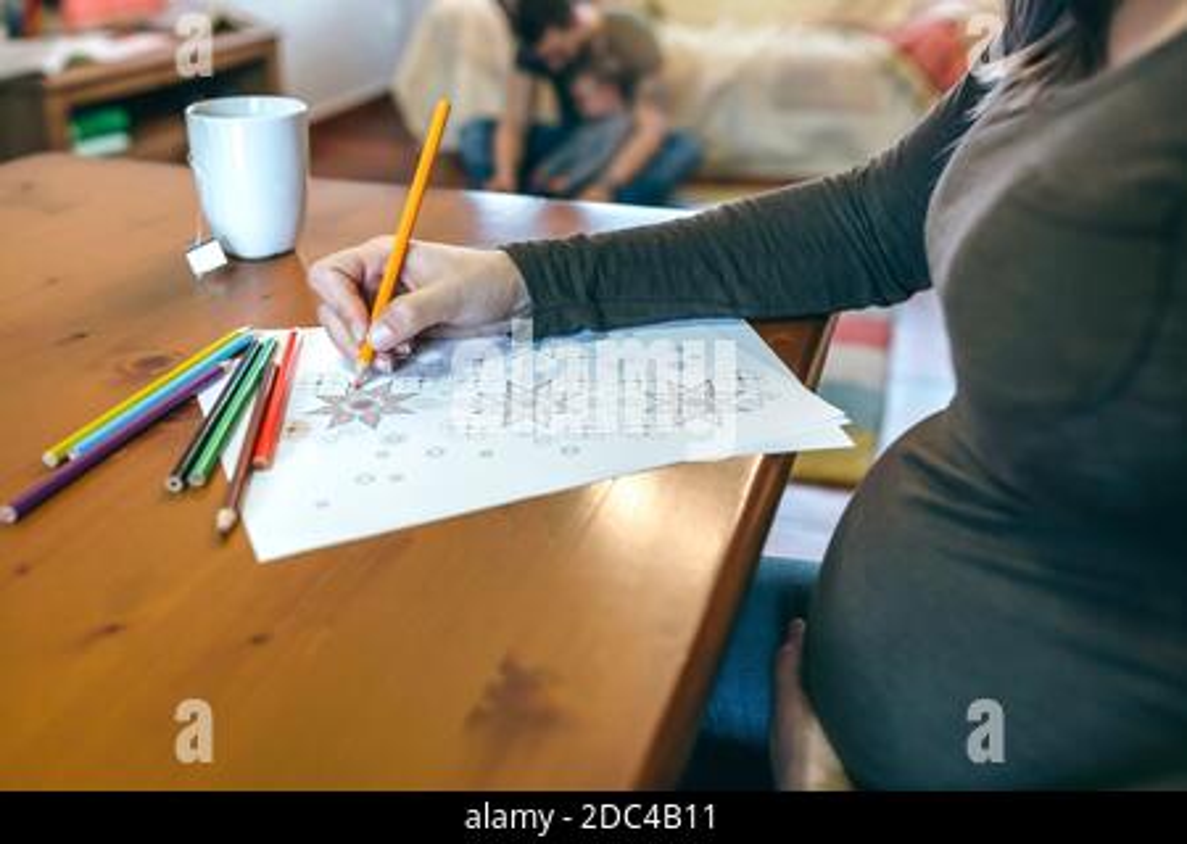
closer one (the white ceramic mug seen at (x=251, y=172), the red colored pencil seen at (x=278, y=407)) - The red colored pencil
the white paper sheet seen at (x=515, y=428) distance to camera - 93.4 cm
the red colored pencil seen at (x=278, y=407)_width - 0.8 cm
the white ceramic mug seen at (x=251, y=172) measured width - 7.1 cm
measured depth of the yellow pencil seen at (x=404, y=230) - 104.5 cm
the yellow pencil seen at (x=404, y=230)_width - 0.8 cm
